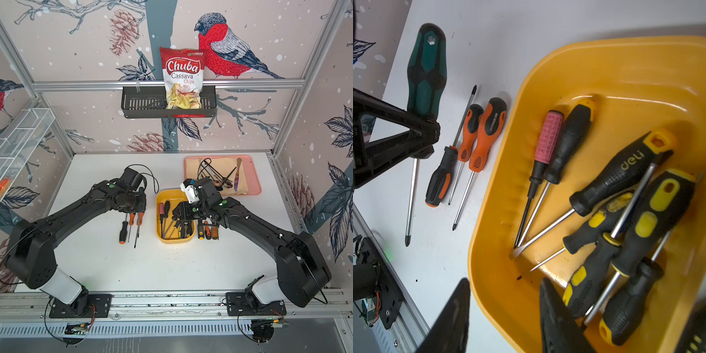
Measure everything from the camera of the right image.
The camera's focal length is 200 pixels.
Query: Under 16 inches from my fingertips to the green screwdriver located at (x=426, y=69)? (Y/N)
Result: Y
